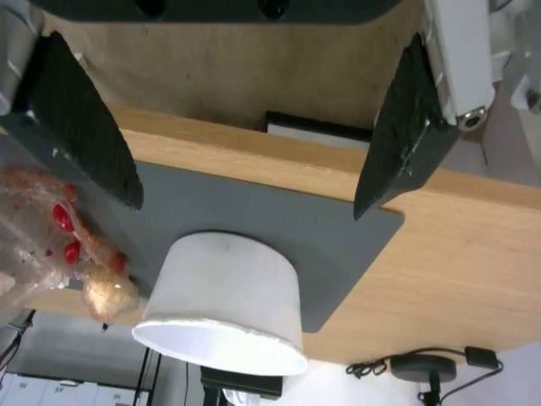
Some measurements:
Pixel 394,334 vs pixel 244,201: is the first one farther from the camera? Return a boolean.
True
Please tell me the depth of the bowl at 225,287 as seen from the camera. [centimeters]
29.3cm.
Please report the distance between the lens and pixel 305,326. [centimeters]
56.7cm.
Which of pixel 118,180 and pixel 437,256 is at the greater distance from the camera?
Pixel 437,256.
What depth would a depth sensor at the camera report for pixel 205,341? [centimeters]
44.3cm.
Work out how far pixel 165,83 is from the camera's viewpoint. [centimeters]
116.4cm.
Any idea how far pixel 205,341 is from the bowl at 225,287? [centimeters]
19.1cm.
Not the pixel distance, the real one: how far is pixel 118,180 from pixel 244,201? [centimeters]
19.2cm.
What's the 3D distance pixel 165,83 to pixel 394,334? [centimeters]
109.6cm.
